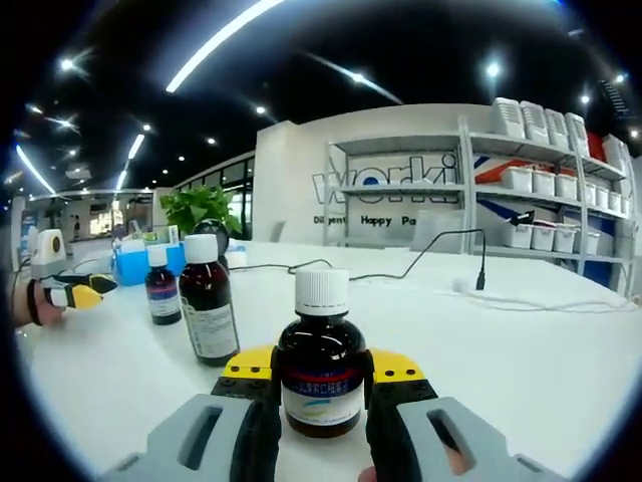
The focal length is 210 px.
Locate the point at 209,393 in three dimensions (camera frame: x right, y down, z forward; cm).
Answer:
(-9.4, 11.3, 11.7)

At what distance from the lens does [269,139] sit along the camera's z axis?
124.75 inches

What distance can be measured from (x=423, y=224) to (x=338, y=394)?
1.783 meters

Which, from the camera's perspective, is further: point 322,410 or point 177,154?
point 177,154

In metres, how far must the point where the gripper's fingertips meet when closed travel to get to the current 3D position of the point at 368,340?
0.103

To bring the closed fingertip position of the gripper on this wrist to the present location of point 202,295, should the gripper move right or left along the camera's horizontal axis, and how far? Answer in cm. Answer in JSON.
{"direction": "left", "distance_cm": 11.2}

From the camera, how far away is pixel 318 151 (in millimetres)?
2969

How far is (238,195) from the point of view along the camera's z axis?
4.369 m

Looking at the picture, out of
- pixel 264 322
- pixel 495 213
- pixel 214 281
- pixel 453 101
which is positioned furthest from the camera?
pixel 453 101

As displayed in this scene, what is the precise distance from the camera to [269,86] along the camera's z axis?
7.228 feet

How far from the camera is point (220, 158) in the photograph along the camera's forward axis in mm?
4435

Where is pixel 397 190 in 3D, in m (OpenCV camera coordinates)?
(0.704, -0.593, 2.070)

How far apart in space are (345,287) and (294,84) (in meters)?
3.090

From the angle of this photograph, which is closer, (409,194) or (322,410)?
(322,410)

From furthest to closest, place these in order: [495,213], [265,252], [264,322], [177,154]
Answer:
[177,154] → [495,213] → [265,252] → [264,322]

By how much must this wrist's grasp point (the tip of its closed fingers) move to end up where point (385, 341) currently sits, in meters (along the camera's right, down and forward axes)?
(0.050, 0.047, 0.082)

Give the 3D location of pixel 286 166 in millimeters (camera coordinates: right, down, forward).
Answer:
(-666, -1255, 3067)

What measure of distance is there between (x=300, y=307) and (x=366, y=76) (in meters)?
2.870

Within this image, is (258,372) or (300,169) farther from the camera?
(300,169)

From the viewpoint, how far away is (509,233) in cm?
151.6

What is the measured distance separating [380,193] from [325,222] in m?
0.786

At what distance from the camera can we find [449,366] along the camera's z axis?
151 mm

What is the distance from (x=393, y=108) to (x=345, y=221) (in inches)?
68.76

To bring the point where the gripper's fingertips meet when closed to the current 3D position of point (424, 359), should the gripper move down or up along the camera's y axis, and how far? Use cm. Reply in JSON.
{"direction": "down", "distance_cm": 5.2}

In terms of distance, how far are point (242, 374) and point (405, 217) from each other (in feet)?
8.587

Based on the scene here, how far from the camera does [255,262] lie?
0.645 meters

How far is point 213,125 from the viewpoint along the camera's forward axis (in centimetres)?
296.7
